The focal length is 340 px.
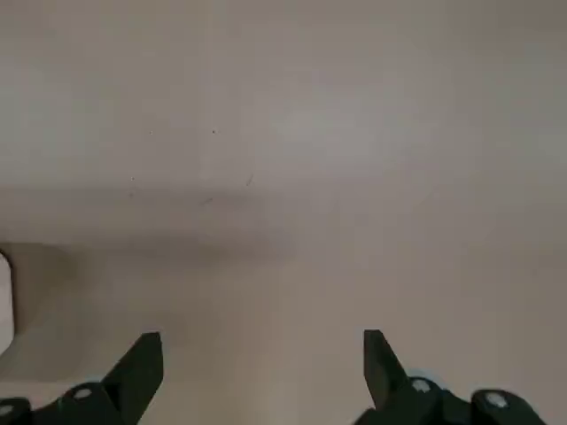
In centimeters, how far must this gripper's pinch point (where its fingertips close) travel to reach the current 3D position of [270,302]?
43.2

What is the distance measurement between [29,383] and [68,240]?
0.267 m

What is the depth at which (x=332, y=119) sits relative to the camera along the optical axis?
516mm

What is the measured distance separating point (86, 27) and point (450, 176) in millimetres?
589

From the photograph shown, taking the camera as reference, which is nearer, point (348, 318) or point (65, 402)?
point (65, 402)

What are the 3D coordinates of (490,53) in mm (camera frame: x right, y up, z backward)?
(305, 238, -504)

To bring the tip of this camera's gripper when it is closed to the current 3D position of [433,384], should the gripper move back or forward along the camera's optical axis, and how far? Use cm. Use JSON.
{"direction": "back", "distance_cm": 6.0}

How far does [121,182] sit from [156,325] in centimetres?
24.2

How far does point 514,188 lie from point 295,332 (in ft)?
1.403

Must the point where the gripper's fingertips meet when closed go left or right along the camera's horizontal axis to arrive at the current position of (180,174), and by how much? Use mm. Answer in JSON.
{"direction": "left", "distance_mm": 154}

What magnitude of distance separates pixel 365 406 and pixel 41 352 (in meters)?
0.562

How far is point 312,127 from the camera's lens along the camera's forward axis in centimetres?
52.7

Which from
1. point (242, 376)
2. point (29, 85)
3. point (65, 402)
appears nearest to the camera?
point (65, 402)

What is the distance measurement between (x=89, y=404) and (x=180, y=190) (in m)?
0.471

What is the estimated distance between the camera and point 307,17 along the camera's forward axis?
0.498 meters

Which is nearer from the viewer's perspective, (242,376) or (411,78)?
(411,78)

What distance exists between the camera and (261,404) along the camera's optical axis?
23.41 inches

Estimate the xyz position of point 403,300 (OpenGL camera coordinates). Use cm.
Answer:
(19.8, -14.4, -56.9)

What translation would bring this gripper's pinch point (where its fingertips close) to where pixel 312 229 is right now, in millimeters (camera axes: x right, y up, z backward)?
(53, 29, -394)

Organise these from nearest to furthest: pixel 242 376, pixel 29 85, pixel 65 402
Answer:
pixel 65 402 < pixel 29 85 < pixel 242 376

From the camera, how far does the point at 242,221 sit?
54.8 centimetres

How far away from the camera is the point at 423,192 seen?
1.791 feet

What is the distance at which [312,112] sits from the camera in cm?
51.4

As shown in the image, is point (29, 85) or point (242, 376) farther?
point (242, 376)

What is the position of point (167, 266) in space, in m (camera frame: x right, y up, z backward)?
(-0.190, -0.086, -0.558)

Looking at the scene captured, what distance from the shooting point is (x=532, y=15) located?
50.1cm

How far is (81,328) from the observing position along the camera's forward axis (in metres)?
0.571
